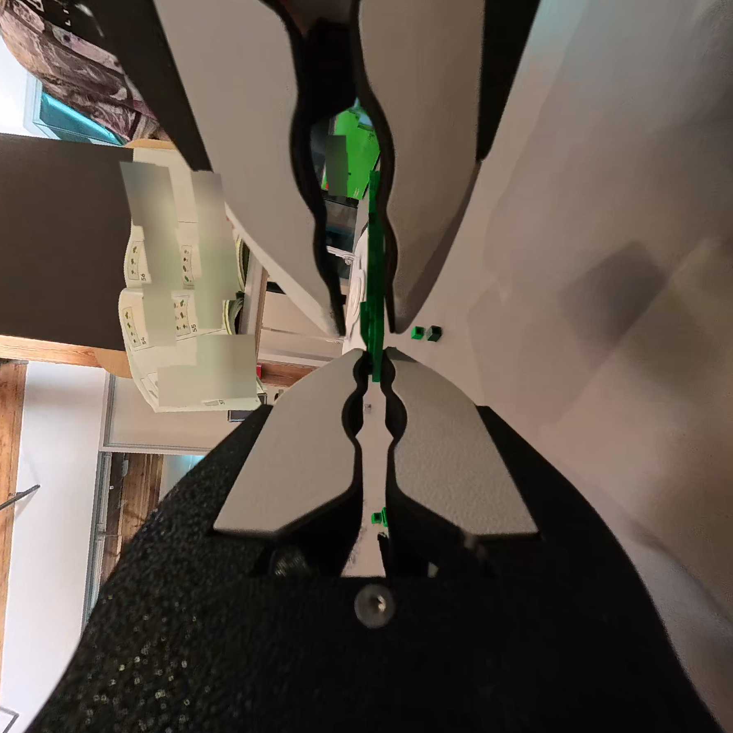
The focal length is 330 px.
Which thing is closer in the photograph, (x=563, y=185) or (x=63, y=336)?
(x=563, y=185)

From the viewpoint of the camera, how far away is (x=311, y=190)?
92 millimetres

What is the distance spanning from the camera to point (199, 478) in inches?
2.90

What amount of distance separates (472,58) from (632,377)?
0.353ft

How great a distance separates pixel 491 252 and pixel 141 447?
4.21 meters

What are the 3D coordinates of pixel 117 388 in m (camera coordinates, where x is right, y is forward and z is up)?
(-2.556, 3.450, -0.230)

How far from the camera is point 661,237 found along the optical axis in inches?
4.40

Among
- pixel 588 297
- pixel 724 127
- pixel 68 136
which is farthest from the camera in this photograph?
pixel 68 136

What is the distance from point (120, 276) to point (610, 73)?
0.57m

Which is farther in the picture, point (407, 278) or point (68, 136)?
point (68, 136)

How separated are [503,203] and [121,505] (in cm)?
470.3

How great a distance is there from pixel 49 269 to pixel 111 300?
0.324ft

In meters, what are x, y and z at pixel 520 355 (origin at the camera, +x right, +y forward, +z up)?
(0.080, 0.170, 0.005)

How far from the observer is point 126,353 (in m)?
0.48

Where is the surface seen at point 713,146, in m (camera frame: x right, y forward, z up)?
(0.106, 0.101, 0.067)

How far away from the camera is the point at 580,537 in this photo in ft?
0.20

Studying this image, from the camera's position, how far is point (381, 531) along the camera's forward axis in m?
0.32

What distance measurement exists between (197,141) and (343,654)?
4.22 inches

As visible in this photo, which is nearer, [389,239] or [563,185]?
[389,239]

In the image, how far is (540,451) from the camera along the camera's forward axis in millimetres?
149

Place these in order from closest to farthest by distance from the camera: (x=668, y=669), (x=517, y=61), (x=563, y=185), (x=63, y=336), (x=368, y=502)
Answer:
(x=668, y=669) → (x=517, y=61) → (x=563, y=185) → (x=368, y=502) → (x=63, y=336)

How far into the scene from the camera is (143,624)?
5.0 centimetres

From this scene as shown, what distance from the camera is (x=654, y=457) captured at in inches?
4.10
